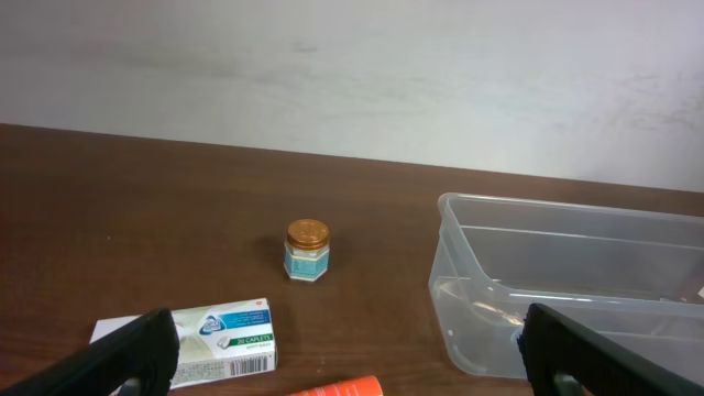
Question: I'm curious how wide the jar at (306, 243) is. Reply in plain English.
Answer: The real-world width of the jar at (306, 243) is close to 4.0 centimeters.

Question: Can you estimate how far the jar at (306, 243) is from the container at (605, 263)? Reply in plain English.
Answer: The estimated distance from the jar at (306, 243) to the container at (605, 263) is 31.3 centimeters.

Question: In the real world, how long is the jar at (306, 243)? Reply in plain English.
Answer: The overall length of the jar at (306, 243) works out to 5.9 centimeters.

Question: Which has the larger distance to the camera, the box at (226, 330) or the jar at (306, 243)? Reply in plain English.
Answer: Comparing how far the box at (226, 330) and the jar at (306, 243) are from the camera, the farther is the jar.

